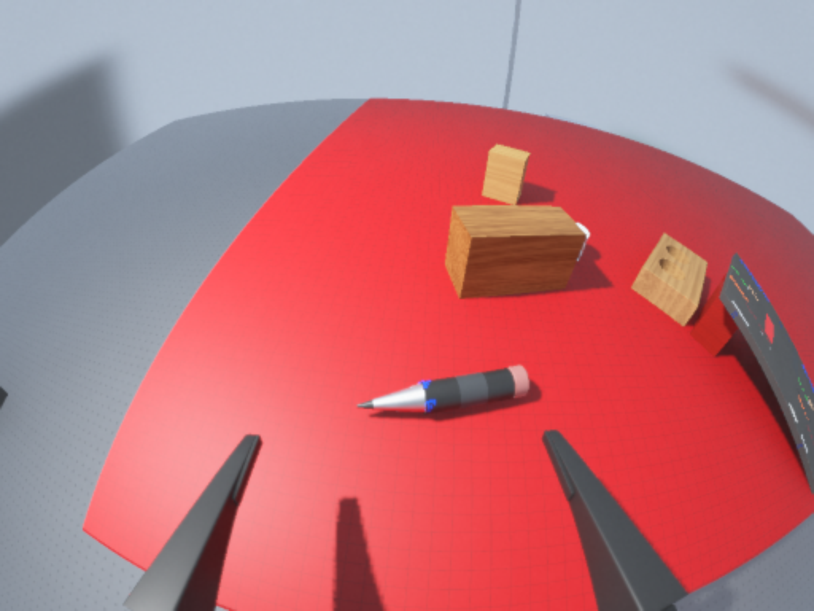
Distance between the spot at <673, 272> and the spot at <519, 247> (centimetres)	18.9 cm
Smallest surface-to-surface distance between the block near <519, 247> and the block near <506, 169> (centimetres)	9.8 cm
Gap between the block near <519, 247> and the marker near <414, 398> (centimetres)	6.8 cm
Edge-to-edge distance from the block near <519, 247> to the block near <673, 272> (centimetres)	7.6 cm
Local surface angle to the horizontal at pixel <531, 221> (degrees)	0°
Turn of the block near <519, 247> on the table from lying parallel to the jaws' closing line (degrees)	9°
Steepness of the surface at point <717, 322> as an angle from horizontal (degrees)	90°
